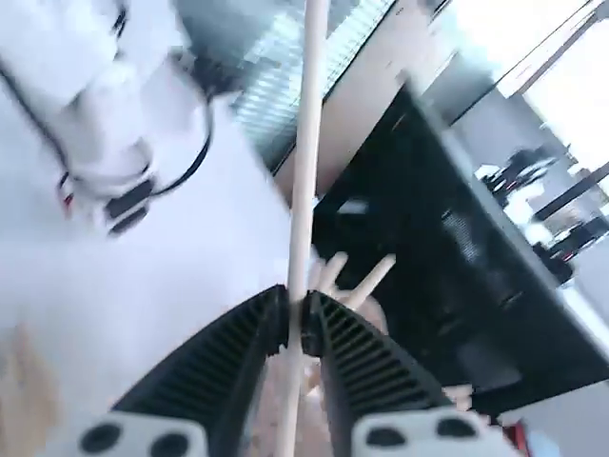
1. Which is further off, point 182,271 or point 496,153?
point 496,153
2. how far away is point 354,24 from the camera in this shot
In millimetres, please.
approx. 1098 millimeters
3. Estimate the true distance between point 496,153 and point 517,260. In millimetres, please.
approx. 1677 millimeters
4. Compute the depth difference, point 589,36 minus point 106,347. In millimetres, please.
approx. 1603 millimeters
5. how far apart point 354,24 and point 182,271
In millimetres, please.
approx. 934 millimeters
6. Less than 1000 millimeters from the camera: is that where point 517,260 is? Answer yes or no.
yes
